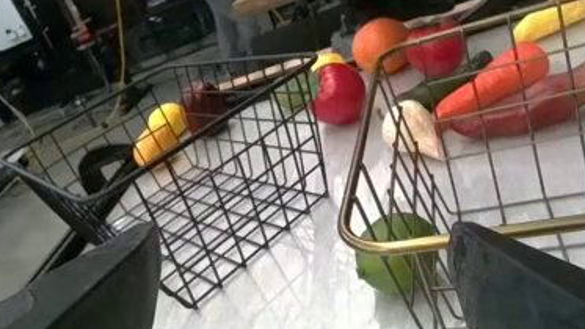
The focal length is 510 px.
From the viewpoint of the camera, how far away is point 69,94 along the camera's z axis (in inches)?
187.64

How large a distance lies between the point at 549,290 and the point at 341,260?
0.979 feet

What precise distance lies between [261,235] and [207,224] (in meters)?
0.071

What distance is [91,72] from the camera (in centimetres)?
471.9

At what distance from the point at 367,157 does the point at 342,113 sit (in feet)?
0.269

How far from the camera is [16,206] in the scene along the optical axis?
356.0cm

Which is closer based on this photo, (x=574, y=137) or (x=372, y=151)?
(x=574, y=137)

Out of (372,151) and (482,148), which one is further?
(372,151)

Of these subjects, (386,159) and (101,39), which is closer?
(386,159)

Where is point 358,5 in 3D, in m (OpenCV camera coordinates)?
(0.089, -0.218, 0.701)

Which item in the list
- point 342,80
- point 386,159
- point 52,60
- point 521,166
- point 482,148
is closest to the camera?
point 521,166

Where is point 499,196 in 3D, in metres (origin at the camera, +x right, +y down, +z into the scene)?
(0.145, 0.023, 0.366)

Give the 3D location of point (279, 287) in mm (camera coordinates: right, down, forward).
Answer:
(-10, 89, 368)

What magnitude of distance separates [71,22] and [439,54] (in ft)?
15.315

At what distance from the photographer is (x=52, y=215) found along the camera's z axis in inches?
123.89

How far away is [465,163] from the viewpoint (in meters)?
0.425

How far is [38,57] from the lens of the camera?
15.043ft

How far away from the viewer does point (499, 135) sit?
43.9cm

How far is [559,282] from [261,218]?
380mm

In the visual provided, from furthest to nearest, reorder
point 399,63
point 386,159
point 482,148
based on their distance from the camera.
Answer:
point 399,63 > point 386,159 > point 482,148

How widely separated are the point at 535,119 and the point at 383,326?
230 millimetres

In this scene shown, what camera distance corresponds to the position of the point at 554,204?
0.346 meters

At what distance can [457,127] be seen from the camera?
1.517 ft
